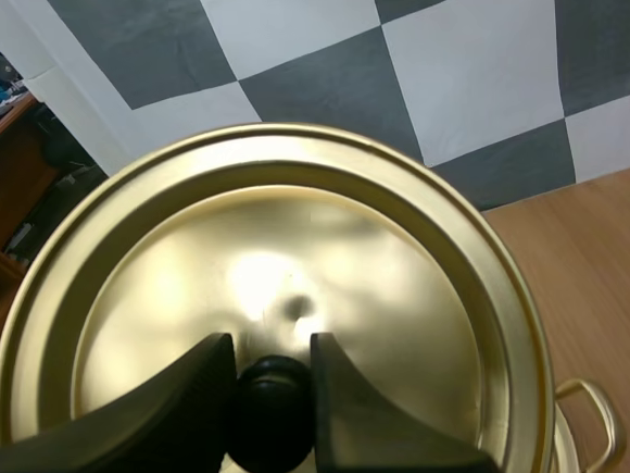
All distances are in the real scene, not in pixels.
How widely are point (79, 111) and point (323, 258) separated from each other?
1.534 ft

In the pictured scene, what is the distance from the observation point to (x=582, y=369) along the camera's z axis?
0.342 meters

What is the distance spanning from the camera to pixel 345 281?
0.149 m

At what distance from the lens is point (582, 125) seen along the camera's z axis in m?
0.454

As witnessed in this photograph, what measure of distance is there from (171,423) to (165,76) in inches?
17.79

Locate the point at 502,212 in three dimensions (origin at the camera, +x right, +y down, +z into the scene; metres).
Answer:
(0.220, -0.028, 0.493)

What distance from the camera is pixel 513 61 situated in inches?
16.70

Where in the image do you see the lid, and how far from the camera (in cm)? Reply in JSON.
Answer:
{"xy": [279, 277], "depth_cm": 15.0}

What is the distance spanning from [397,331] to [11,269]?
2426 mm

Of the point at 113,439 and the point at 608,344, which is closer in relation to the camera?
the point at 113,439

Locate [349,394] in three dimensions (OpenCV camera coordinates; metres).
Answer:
(0.007, 0.031, 0.082)

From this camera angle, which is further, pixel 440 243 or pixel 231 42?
pixel 231 42

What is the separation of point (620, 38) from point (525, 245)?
0.716 ft

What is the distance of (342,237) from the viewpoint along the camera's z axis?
152 millimetres

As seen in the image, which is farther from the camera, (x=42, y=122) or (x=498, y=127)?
(x=42, y=122)

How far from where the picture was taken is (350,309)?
14.7 cm

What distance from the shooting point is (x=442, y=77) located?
0.436 meters

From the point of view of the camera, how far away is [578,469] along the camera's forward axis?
9.52 inches
